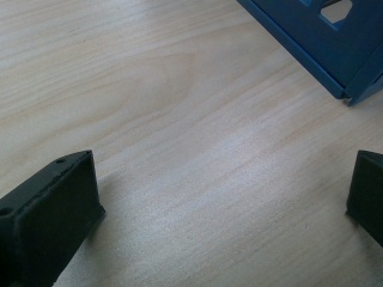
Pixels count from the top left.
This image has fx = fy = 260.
Q1. Please report how much more distance separates the camera from the spot at x=217, y=86 than from the spot at x=140, y=195.
A1. 0.9 inches

Q2. Please report how much more distance separates the camera from the spot at x=111, y=28 than from the rack seen at x=356, y=54.
Options: 1.7 inches | 3.0 inches
A2. 1.7 inches

Q3. Quick check: how far is the rack seen at x=356, y=54 from the spot at x=48, y=153?
Options: 2.7 inches | 5.1 inches | 1.5 inches
A3. 5.1 inches

